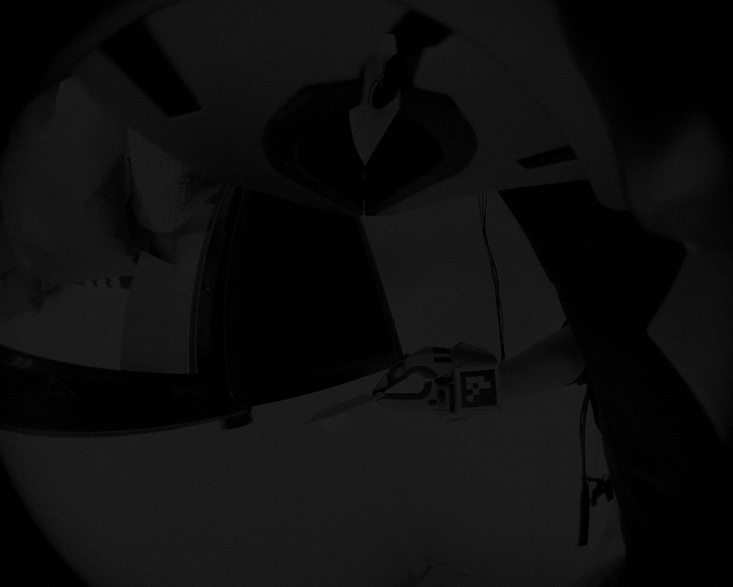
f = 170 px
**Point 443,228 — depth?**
67.9 centimeters

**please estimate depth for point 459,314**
63.5 centimeters

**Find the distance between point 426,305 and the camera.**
72.1 centimeters

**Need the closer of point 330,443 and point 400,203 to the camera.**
point 400,203

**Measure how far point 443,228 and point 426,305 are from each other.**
34.1 centimeters

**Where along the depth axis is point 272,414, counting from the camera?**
54.4 centimeters

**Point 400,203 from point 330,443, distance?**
90.1 centimeters

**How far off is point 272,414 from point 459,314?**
83.2 centimeters

